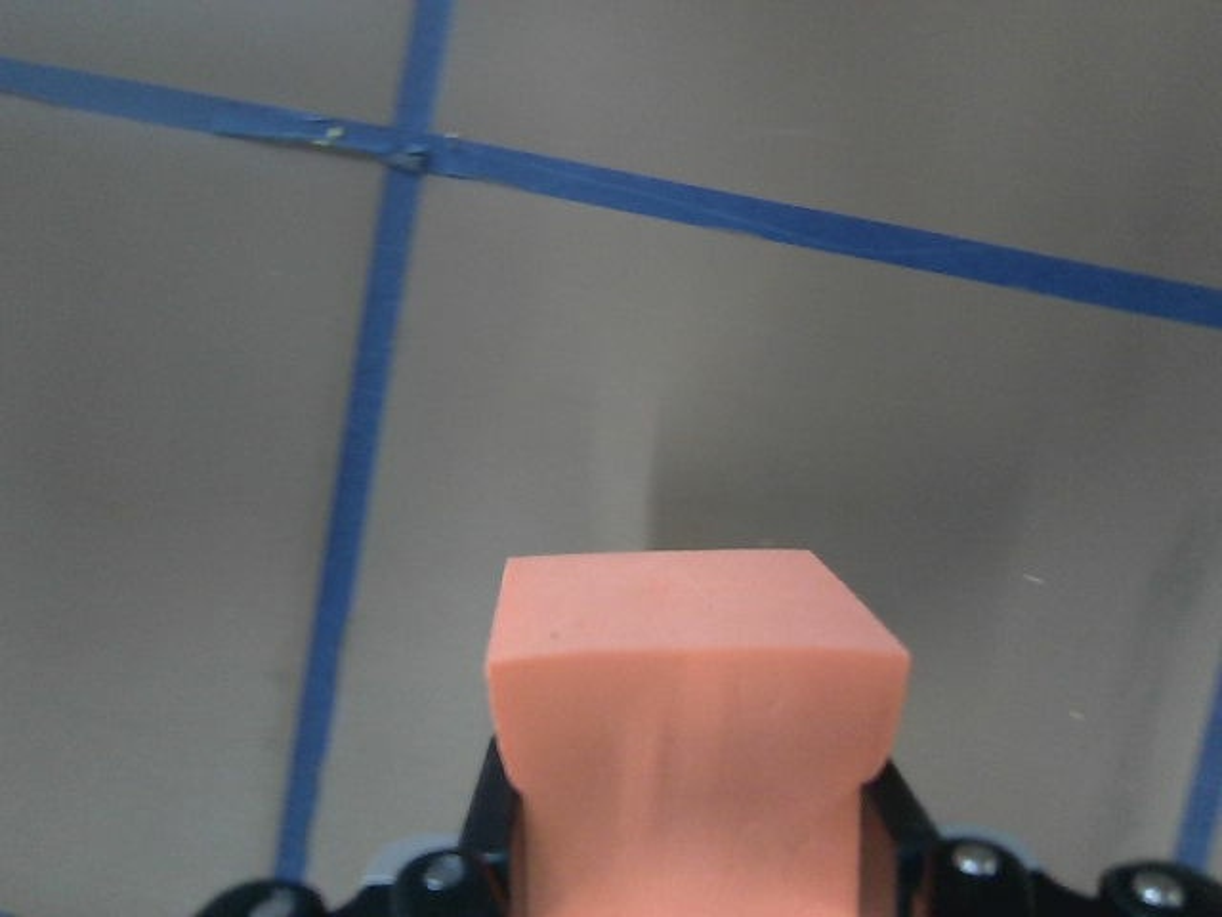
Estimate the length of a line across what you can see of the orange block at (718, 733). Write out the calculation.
Real size ≈ 5.8 cm
Opposite edges: (497, 733), (892, 733)
Size in pixels = 892 − 497 = 395 px
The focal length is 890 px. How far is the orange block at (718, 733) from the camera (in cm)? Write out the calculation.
Depth = focal length × real size / size in pixels = 890 × 5.8 / 395 = 13.1 cm
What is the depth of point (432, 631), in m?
0.24
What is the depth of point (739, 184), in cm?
23.0
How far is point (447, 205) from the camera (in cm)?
23.3
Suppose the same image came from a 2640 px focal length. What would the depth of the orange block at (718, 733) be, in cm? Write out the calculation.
Depth = focal length × real size / size in pixels = 2640 × 5.8 / 395 = 38.8 cm
